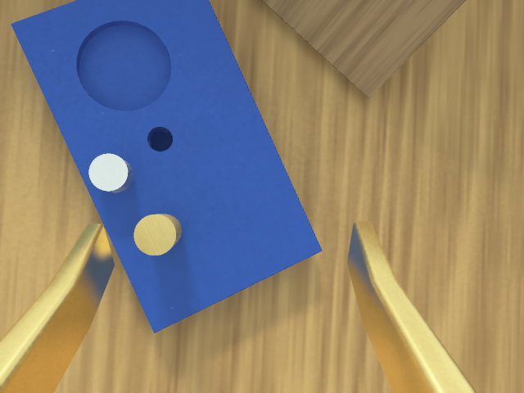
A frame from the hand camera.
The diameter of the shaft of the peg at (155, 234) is 0.017 meters.
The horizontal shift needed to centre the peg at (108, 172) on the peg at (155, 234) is 0.037 meters.
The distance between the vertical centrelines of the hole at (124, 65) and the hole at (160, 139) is 0.041 meters.
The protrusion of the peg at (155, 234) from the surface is 0.041 meters.
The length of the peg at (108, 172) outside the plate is 0.015 meters.
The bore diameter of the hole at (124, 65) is 0.046 meters.
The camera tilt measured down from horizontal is 82°.
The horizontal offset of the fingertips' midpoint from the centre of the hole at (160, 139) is 0.058 meters.
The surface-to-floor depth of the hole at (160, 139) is 0.015 meters.
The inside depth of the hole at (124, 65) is 0.005 meters.
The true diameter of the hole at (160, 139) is 0.013 meters.
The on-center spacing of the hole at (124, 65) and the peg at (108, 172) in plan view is 0.056 meters.
